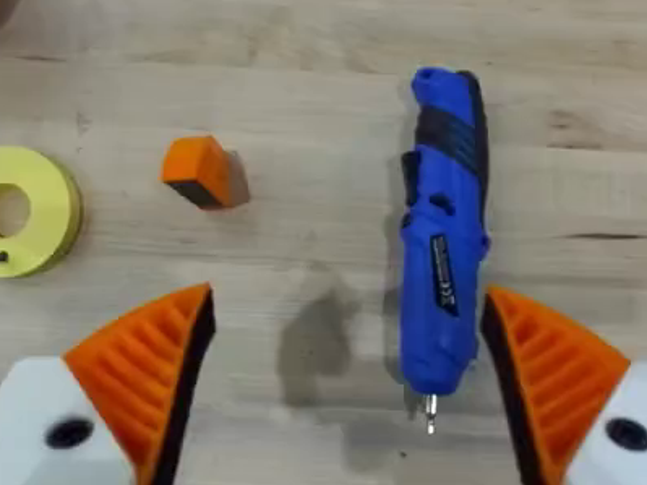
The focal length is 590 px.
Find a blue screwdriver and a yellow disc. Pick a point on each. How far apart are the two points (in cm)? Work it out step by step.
Blue screwdriver: pixel (446, 161), depth ≈ 36.1 cm
Yellow disc: pixel (4, 167), depth ≈ 39.2 cm
Gap across the image ≈ 28.6 cm
Depth gap = 39.2 - 36.1 = 3.1 cm
Straight-line distance = √(gap across the image² + depth gap²) = √(28.6² + 3.1²) = 28.8 cm
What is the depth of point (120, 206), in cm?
40.3
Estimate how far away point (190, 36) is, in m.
0.412
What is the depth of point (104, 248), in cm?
40.1
